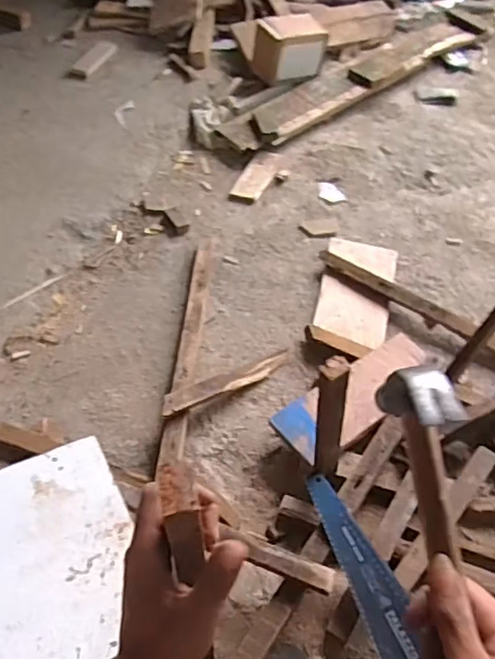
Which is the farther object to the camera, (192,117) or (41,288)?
(192,117)

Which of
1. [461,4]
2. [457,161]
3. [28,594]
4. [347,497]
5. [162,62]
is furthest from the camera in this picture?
[461,4]

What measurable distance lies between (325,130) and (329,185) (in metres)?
0.214

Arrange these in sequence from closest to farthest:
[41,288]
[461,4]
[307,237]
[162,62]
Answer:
[41,288] < [307,237] < [162,62] < [461,4]

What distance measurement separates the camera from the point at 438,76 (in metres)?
1.649

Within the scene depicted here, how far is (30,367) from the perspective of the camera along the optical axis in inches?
40.41

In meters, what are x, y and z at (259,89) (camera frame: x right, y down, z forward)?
(0.030, -0.595, 1.545)

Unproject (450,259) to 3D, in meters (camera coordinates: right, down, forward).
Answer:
(0.406, -0.139, 1.231)

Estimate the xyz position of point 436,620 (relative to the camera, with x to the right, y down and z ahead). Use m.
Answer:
(0.108, 0.167, 0.341)

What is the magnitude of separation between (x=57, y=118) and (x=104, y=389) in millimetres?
794

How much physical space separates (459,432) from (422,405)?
597 mm

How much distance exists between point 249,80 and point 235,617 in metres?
1.283

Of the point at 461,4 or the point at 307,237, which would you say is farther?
the point at 461,4

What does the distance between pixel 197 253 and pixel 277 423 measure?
0.419 m

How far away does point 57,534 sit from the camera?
1.894 feet

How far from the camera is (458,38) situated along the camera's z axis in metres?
1.727

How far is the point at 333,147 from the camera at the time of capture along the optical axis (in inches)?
57.80

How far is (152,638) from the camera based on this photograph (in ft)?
1.198

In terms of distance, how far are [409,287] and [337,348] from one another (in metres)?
0.241

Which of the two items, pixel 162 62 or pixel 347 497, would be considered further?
pixel 162 62

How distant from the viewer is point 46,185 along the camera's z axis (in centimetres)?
129.7

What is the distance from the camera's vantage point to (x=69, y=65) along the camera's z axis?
162.0 cm

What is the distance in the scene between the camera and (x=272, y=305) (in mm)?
1136
